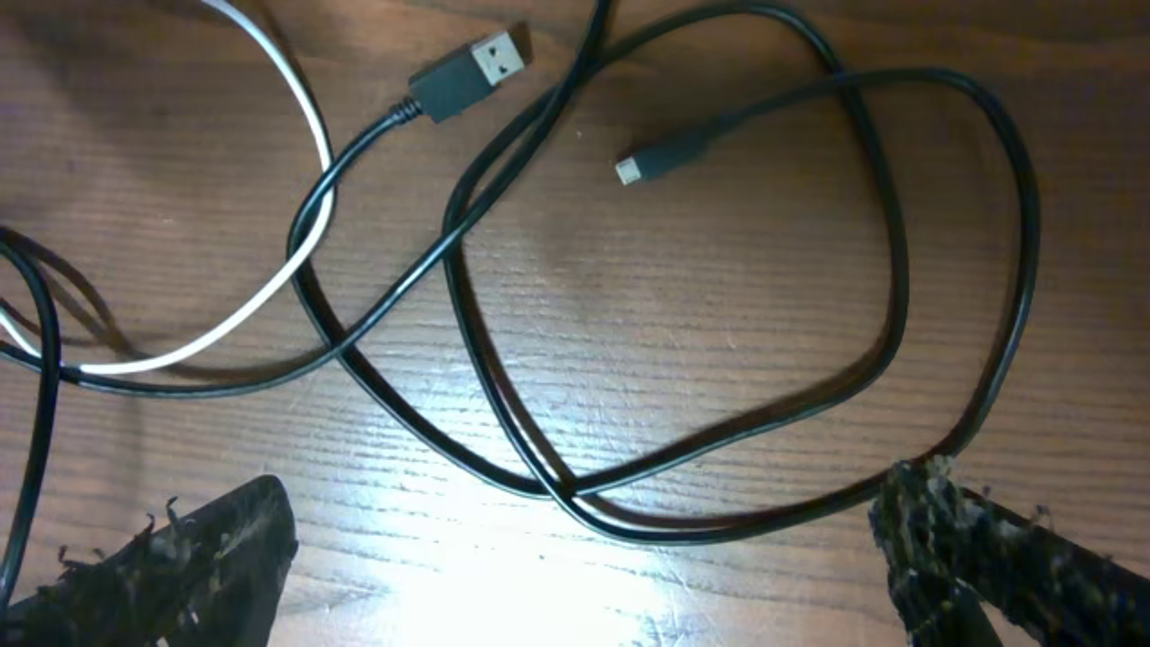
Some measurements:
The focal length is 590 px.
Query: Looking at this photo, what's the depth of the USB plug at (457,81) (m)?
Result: I'd estimate 0.177 metres.
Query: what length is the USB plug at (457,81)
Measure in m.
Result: About 0.034 metres.
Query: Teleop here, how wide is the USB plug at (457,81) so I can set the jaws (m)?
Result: Something like 0.015 metres.
